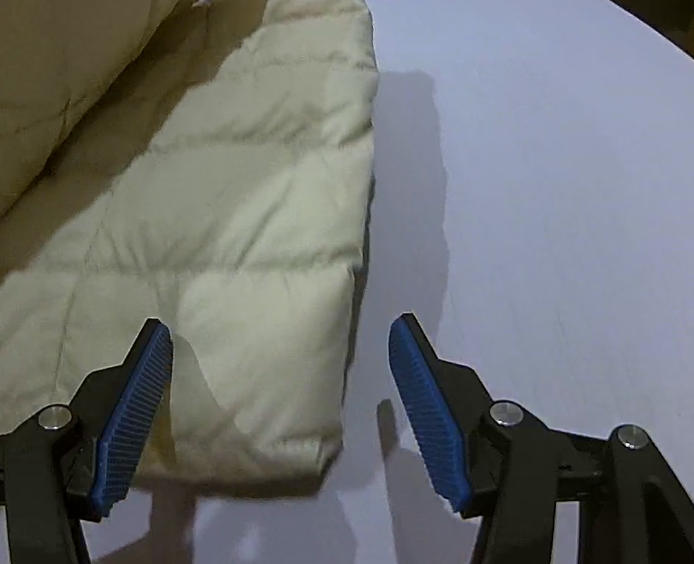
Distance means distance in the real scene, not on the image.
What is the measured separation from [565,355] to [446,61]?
228 mm

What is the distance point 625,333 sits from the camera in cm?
16.6

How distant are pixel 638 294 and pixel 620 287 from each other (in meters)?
0.010

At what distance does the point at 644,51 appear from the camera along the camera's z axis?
0.982ft

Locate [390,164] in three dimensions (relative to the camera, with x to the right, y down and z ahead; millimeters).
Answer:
(24, -62, 238)

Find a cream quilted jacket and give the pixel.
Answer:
[208, 189]

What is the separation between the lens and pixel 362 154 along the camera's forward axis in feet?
0.501

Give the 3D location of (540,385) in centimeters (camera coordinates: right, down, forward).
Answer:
(7.4, 4.1, 16.1)

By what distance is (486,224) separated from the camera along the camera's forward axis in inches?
8.20

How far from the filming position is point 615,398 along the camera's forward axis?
15.2 cm

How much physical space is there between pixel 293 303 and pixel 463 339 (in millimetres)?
80

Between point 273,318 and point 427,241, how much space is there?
0.102 m

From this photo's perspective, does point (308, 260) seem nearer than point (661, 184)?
Yes

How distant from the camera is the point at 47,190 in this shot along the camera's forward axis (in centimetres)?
15.8

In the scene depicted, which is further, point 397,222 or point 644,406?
point 397,222

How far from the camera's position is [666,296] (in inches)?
6.76

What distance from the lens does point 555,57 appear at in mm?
294

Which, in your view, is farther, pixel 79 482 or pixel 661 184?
pixel 661 184

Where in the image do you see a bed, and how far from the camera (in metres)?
[616, 211], 0.203 metres
